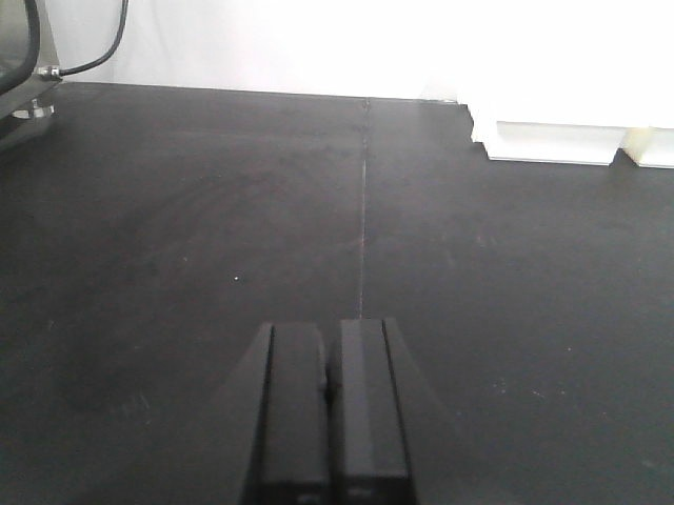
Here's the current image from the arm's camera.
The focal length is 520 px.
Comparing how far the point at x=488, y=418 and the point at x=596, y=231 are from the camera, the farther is the point at x=596, y=231.
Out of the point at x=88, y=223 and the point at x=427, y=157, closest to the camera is the point at x=88, y=223.
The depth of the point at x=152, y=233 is 43.2 cm.
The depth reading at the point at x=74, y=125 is 62.5 cm.
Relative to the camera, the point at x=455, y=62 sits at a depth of 72.9 cm.
